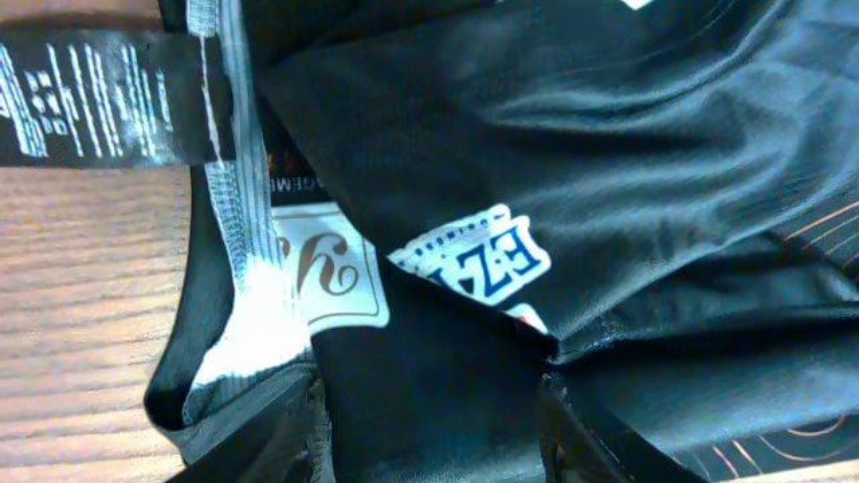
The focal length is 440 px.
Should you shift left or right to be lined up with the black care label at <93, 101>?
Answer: Left.
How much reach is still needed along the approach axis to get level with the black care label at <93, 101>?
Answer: 3.3 cm.
